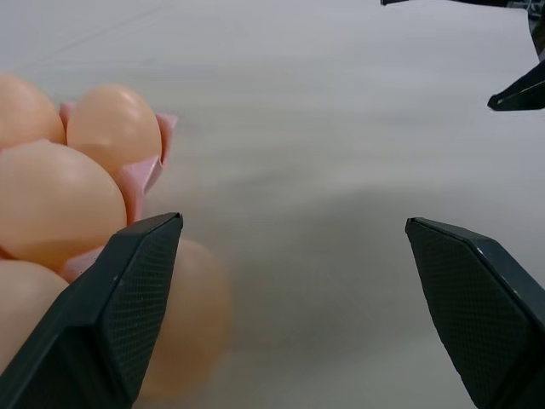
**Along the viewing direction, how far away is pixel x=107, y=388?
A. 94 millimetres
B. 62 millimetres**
B.

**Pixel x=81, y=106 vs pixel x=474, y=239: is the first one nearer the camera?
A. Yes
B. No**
B.

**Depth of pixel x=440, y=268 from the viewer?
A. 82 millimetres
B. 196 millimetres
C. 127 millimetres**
A.

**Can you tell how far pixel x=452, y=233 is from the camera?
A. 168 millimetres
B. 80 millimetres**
B.

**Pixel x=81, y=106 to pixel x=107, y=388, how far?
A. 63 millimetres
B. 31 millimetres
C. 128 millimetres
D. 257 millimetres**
C.

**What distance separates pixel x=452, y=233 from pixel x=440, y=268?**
9 millimetres

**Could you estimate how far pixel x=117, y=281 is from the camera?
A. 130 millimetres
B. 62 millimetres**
B.

